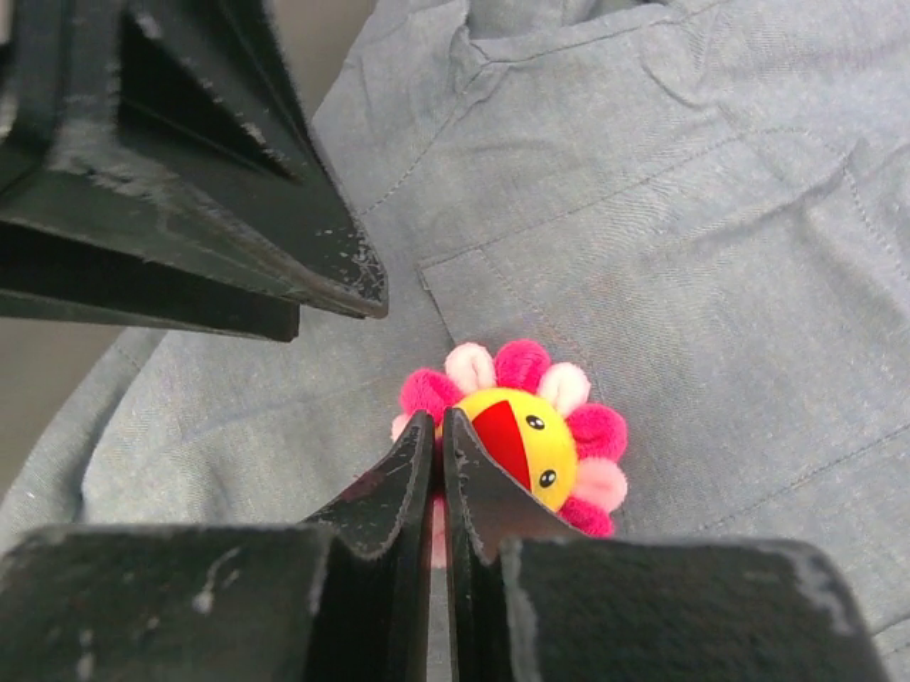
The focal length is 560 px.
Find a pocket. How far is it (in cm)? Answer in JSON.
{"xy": [747, 347], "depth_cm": 17.0}
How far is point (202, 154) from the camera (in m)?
0.09
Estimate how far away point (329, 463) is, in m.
0.17
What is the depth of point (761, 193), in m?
0.19
